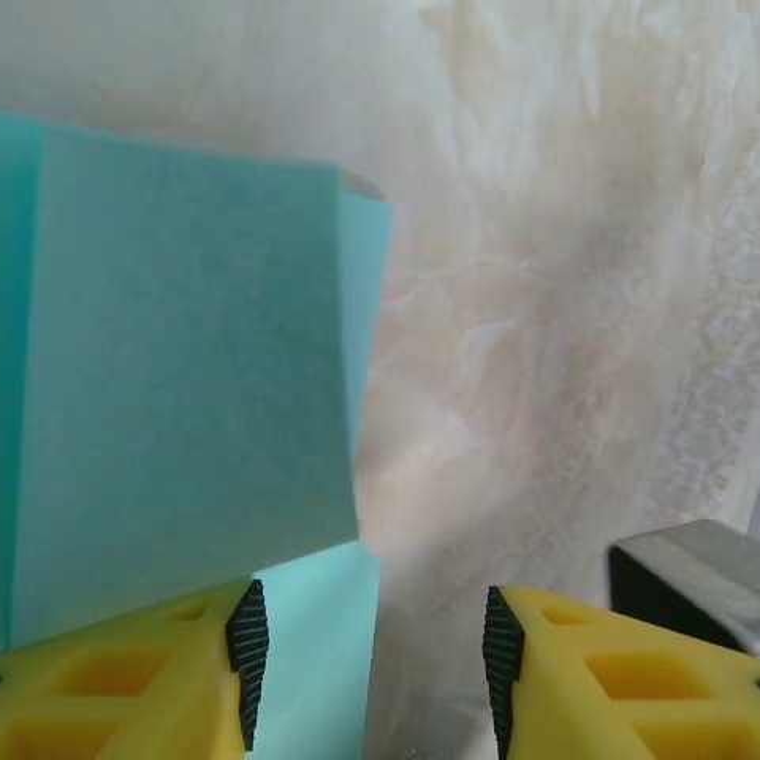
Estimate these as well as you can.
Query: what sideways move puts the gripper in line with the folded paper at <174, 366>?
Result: Something like 2.4 centimetres to the left.
